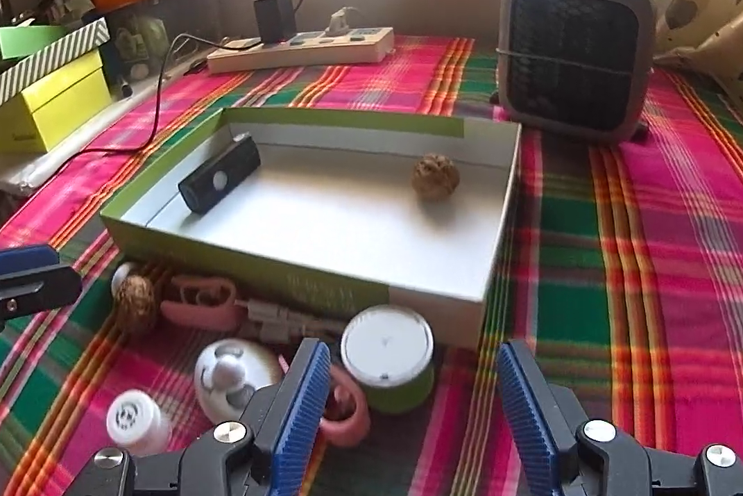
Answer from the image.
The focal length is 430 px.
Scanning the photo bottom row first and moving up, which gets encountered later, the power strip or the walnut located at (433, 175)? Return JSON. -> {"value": "the power strip"}
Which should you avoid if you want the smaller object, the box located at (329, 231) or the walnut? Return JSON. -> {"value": "the box"}
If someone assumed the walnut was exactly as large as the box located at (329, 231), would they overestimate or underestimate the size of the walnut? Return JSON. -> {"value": "overestimate"}
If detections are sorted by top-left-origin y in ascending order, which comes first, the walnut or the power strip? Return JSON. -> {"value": "the power strip"}
